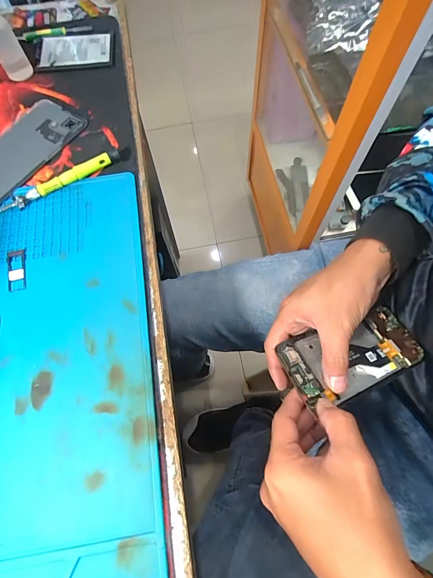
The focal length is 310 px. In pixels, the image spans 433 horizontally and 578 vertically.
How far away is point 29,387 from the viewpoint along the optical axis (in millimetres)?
242

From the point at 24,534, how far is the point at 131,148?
340mm

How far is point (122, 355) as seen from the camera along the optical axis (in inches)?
9.78

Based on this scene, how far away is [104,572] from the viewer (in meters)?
0.20

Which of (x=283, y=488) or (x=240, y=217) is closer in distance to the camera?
(x=283, y=488)

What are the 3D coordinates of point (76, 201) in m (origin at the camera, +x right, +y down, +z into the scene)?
(-0.138, -0.087, 0.308)

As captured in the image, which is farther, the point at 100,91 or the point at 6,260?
the point at 100,91

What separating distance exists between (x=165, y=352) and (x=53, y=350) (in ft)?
0.30

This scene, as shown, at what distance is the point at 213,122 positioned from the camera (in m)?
1.39

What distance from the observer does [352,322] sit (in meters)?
0.27

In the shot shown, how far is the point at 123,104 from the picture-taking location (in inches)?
13.90

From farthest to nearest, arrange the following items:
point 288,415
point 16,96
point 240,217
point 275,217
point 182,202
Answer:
point 182,202
point 240,217
point 275,217
point 16,96
point 288,415

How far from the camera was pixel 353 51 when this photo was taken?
550 millimetres

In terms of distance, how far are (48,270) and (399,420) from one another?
0.39m

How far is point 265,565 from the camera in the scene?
1.143 ft

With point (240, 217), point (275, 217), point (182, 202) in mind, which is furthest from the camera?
point (182, 202)

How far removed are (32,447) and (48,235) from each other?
0.18 m

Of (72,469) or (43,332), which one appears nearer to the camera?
(72,469)

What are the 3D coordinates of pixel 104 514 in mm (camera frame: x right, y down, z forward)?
(-75, 151, 208)

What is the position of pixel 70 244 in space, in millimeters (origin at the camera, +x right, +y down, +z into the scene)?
(-136, -42, 289)

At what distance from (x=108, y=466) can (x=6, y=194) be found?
0.27 meters

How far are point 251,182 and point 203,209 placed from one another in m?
0.26

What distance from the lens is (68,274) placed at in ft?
0.91
